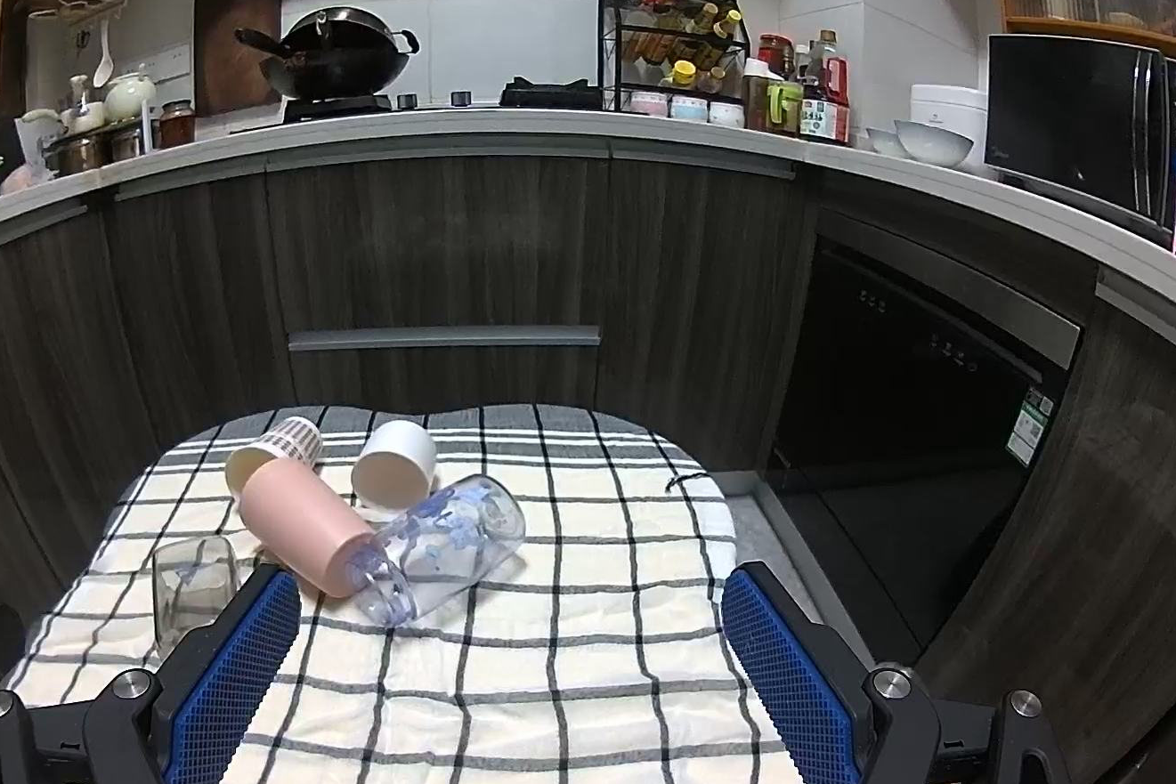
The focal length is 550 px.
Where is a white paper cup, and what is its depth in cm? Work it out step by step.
Location: (395, 465)
Endpoints: (386, 508), (403, 420)
Size in the image = sqrt((403 - 386)^2 + (508 - 420)^2) = 90 px
True size ≈ 7.8 cm
Depth = focal length * true size / size in the image = 550 * 7.8 / 90 = 47.7 cm
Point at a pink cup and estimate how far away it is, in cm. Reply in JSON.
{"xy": [291, 510], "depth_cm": 37.7}
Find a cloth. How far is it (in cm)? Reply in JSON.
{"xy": [554, 767], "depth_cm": 26.6}
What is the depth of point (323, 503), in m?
0.384
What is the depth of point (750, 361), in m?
1.034
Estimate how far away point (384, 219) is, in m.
0.881
